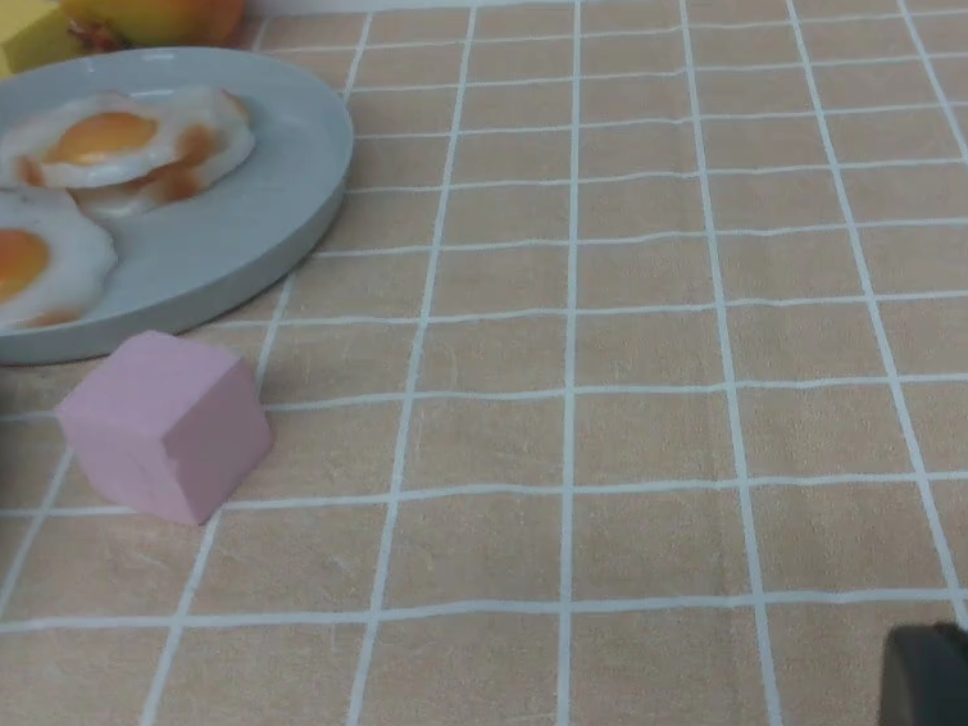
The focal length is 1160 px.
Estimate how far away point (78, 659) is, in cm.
28.4
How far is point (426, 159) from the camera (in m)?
0.449
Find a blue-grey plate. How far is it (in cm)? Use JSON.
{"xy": [217, 245], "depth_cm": 40.6}
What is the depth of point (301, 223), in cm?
38.4
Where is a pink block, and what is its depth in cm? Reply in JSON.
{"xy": [166, 427], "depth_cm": 29.4}
